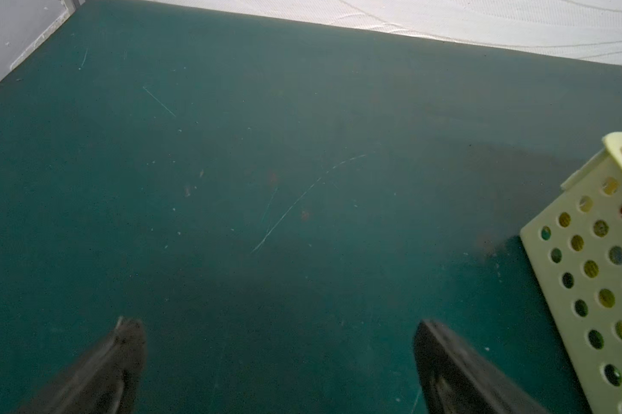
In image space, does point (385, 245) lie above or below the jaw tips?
above
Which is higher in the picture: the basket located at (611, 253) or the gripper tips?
the basket located at (611, 253)
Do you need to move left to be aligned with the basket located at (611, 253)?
no
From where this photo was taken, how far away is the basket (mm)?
149 millimeters
